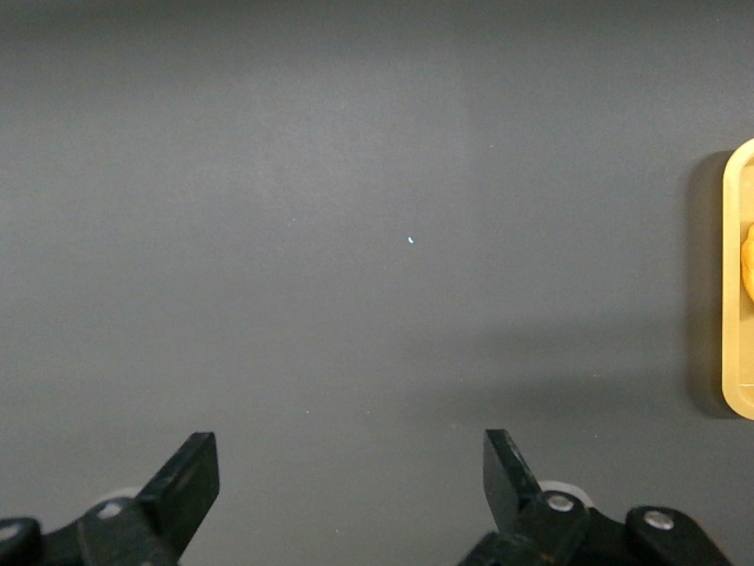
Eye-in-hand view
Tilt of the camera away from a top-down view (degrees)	9
